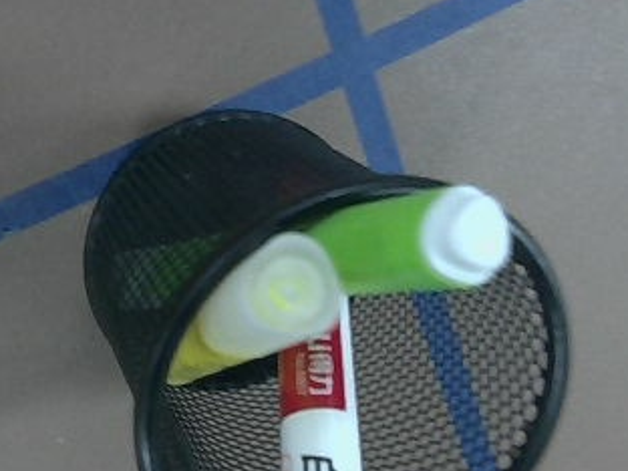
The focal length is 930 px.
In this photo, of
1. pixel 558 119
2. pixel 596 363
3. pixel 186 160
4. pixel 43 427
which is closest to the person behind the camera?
pixel 186 160

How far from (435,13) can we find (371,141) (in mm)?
40

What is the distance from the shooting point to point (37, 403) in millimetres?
257

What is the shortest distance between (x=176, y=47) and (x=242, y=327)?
0.100 metres

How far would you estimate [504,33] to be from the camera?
274 millimetres

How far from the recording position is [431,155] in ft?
0.911

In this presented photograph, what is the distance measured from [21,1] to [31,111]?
0.027 m

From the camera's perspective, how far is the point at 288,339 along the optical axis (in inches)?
6.81

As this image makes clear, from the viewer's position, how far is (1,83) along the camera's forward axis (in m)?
0.230

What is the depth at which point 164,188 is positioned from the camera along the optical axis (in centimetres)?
22.5

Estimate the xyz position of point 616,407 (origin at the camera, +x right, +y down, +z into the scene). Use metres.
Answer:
(0.106, 0.060, 0.331)

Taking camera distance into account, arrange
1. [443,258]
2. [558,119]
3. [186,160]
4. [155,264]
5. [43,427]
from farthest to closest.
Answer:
1. [558,119]
2. [43,427]
3. [186,160]
4. [155,264]
5. [443,258]

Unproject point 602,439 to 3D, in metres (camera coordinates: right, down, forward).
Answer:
(0.102, 0.072, 0.333)

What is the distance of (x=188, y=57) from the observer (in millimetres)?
245

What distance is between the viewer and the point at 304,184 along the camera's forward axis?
18.9 centimetres

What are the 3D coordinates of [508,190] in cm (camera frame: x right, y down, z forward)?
(5.9, -1.4, 29.0)

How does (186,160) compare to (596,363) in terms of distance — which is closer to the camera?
(186,160)

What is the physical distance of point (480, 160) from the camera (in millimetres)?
284

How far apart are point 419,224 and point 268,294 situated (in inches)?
1.21

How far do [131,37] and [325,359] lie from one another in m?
0.108

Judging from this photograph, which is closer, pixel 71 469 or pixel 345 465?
pixel 345 465

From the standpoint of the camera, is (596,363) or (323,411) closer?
(323,411)
